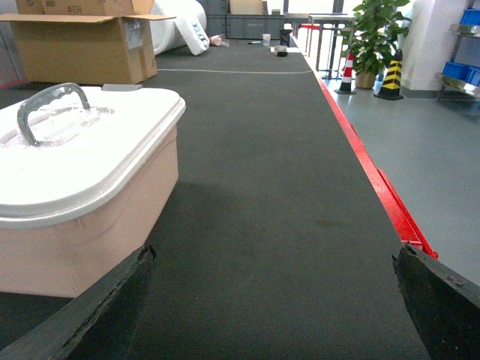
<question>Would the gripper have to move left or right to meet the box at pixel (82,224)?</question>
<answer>Horizontally, the box at pixel (82,224) is offset from the gripper to the left.</answer>
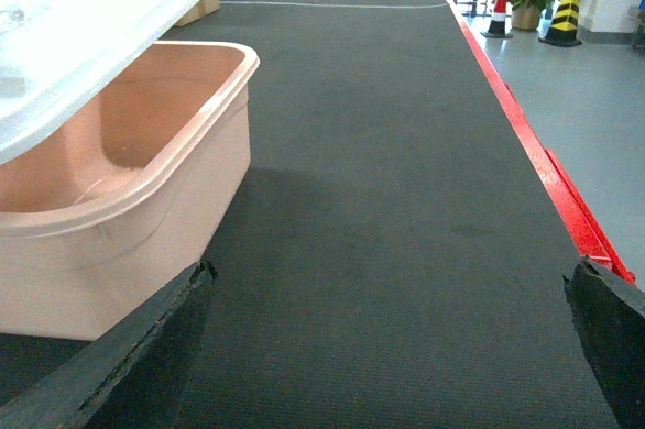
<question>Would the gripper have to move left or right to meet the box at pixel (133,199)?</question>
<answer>Horizontally, the box at pixel (133,199) is offset from the gripper to the left.</answer>
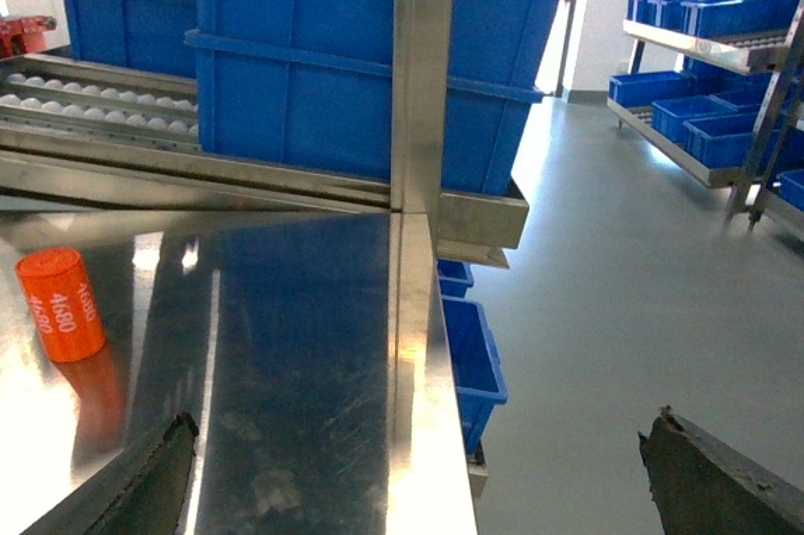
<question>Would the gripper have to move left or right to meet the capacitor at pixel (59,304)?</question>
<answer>Horizontally, the capacitor at pixel (59,304) is offset from the gripper to the left.</answer>
